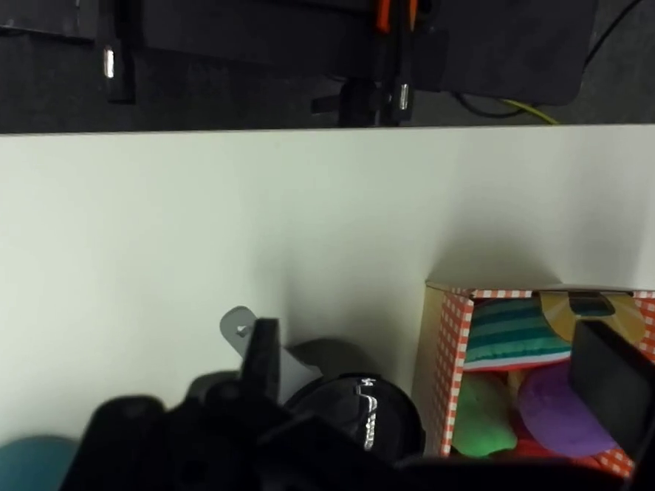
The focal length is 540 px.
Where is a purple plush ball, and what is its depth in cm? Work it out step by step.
Pixel: (560, 421)
Edges: (532, 370), (583, 456)
Apparent size = √((583 − 532)² + (456 − 370)²) = 100 px
Physical size ≈ 6.9 cm
Depth = focal length × physical size / apparent size = 540 × 6.9 / 100 = 37.3 cm
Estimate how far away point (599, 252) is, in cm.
50.0
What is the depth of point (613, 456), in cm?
45.5
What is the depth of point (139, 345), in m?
0.41
